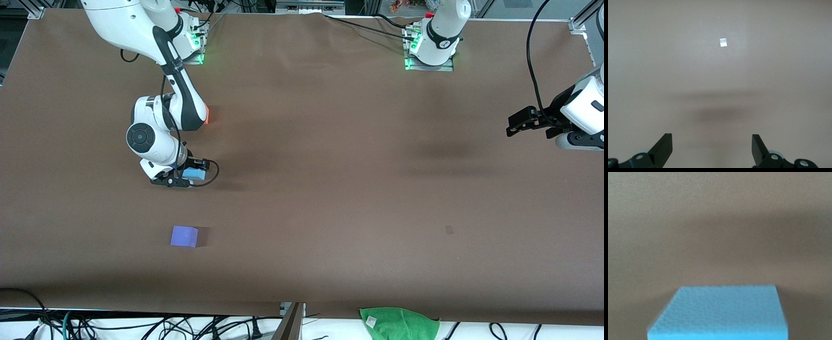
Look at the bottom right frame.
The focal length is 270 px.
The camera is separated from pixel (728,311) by 13.3 centimeters.
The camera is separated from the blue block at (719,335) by 11.5 centimeters.
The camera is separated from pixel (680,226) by 15.7 centimeters.
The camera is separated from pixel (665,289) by 16.7 centimeters.
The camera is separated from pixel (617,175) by 15.4 centimeters.
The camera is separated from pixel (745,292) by 15.4 centimeters.
